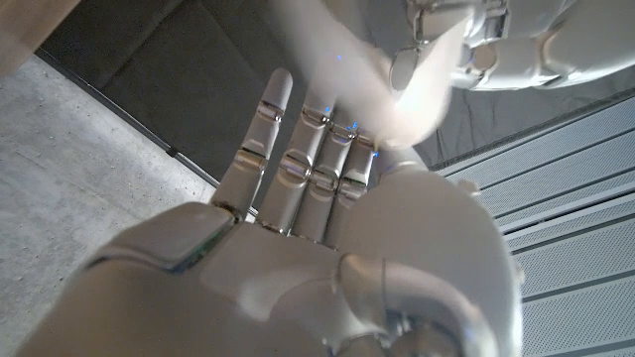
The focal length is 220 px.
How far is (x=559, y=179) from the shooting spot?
4.547 feet

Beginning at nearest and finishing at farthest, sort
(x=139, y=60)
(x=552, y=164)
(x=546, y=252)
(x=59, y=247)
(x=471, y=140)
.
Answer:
1. (x=59, y=247)
2. (x=139, y=60)
3. (x=471, y=140)
4. (x=546, y=252)
5. (x=552, y=164)

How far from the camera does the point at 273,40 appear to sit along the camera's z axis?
520 mm

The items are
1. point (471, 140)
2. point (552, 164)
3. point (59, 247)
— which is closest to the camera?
point (59, 247)

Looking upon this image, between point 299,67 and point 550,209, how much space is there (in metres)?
1.64

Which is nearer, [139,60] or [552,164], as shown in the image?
[139,60]

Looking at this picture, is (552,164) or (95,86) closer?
(95,86)

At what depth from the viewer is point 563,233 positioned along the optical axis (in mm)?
1216

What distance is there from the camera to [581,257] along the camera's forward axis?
1139 millimetres

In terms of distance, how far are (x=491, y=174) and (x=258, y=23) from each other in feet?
5.29

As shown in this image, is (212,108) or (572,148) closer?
(212,108)

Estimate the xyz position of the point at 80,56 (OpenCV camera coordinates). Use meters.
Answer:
(-0.572, -0.286, 0.525)

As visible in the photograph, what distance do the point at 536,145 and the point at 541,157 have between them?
10.0 centimetres

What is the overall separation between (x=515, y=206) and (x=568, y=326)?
0.58 m

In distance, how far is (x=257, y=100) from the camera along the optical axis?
2.029 feet

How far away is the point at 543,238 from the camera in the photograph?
1224 mm

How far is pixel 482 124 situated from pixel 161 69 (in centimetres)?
92.3

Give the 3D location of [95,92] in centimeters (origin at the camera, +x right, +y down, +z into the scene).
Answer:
(-59.5, -22.8, 58.1)

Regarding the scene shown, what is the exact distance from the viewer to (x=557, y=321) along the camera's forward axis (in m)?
1.04

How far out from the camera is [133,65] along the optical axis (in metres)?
0.55

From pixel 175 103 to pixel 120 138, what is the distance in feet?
0.70

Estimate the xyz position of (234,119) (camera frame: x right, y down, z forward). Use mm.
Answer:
(-258, -184, 656)

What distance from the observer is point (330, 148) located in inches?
4.82
